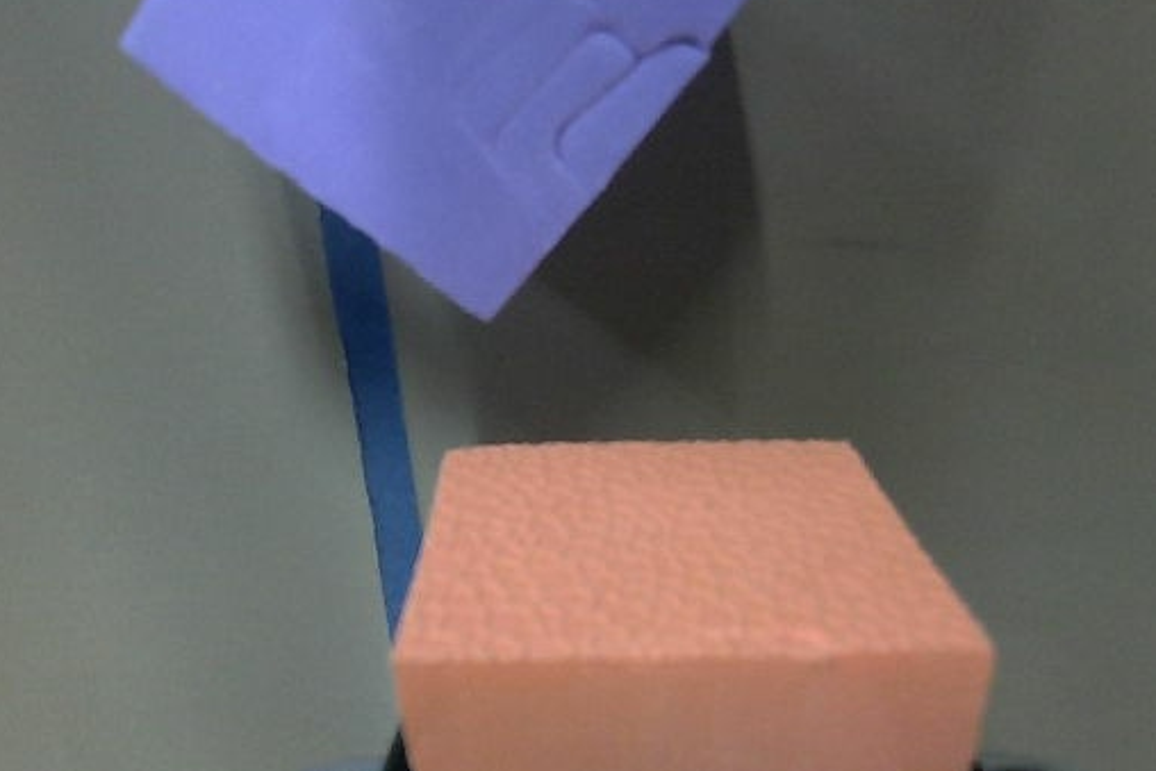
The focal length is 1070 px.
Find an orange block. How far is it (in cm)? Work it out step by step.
Pixel: (692, 674)
Endpoints: (403, 714), (979, 714)
Size in pixels = 979 - 403 = 576 px
True size ≈ 5.7 cm
Depth = focal length × true size / size in pixels = 1070 × 5.7 / 576 = 10.6 cm
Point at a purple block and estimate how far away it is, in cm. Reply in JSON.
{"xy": [449, 64], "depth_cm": 13.5}
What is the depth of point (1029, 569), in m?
0.223
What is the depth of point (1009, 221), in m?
0.201
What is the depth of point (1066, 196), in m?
0.200
